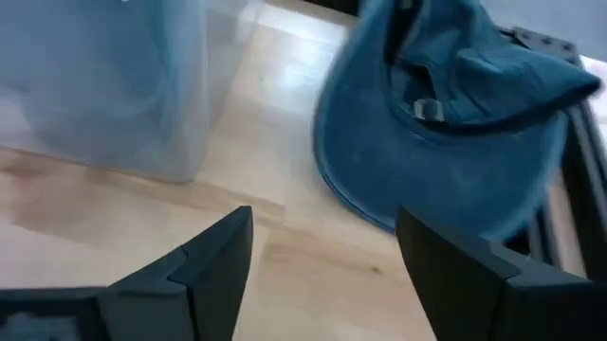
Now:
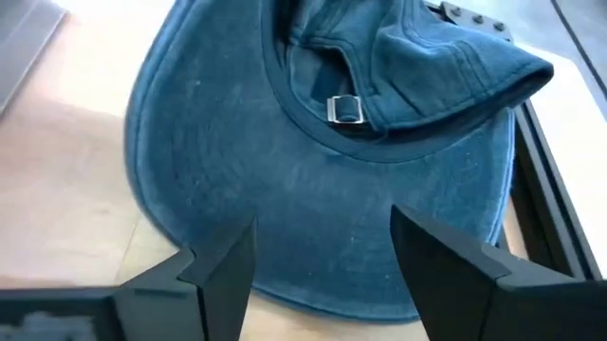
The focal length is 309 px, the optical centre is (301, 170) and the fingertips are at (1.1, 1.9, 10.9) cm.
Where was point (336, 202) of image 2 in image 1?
[421, 170]
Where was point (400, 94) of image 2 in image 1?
[472, 100]
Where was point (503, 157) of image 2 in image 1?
[550, 147]
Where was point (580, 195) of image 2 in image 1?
out of view
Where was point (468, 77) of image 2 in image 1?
[527, 89]
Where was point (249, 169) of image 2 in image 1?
[366, 143]
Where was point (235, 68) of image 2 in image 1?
[364, 79]
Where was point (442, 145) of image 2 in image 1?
[503, 137]
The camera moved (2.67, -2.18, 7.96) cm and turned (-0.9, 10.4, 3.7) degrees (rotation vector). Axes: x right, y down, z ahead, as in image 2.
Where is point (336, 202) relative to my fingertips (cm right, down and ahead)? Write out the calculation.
In image 1: (421, 170)
Lens distortion: small
Corrected for the turn = (421, 170) rotated by (0.9, -10.4, -3.7) degrees = (360, 160)
Parallax in y = 160 - 202 = -42 px
Pixels from centre = 160 - 170 = -10 px
Depth = (focal length * move down - pixels from centre * move ahead) / parallax = (309 * (-2.18) - (-10) * 7.96) / (-42) = (-673.62 - (-79.6)) / (-42) = -594.02 / (-42) = 14.1 cm
Right of the camera = (x - centre x) * depth / focal length = (336 - 301) * 14.1 / 309 = 1.6 cm
Down from the camera = (y - centre y) * depth / focal length = (202 - 170) * 14.1 / 309 = 1.5 cm
Offset = (right, down, depth) - fingertips = (1.6, 1.5, 14.1) - (1.1, 1.9, 10.9) = (0.5, -0.4, 3.2) cm
Between the fingers? no
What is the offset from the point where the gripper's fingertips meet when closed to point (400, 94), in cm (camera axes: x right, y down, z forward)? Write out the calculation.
In image 1: (472, 100)
Lens distortion: small
Corrected for the turn = (472, 100) rotated by (0.9, -10.4, -3.7) degrees = (401, 92)
Parallax in y = 92 - 94 = -2 px, too small to triangulate
Estimated depth ≈ 17.0 cm
Right of the camera = (x - centre x) * depth / focal length = (400 - 301) * 17.0 / 309 = 5.4 cm
Down from the camera = (y - centre y) * depth / focal length = (94 - 170) * 17.0 / 309 = -4.2 cm
Offset = (right, down, depth) - fingertips = (5.4, -4.2, 17.0) - (1.1, 1.9, 10.9) = (4.3, -6.1, 6.1) cm
Between the fingers? no
